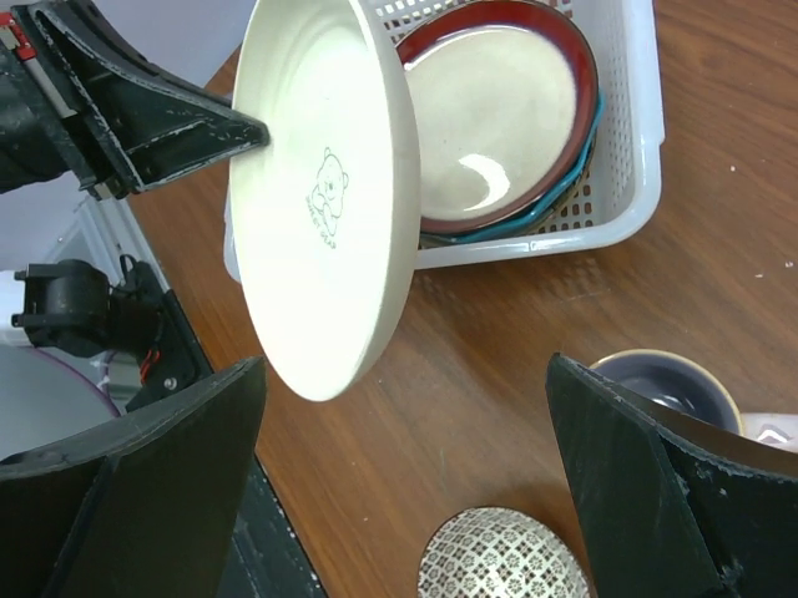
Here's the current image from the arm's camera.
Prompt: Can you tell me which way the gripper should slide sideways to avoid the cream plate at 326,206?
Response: right

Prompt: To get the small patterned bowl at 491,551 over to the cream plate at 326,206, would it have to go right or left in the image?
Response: left

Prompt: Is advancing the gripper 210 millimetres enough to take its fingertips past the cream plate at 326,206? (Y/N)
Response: Y

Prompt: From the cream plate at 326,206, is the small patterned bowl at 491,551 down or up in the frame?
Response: down

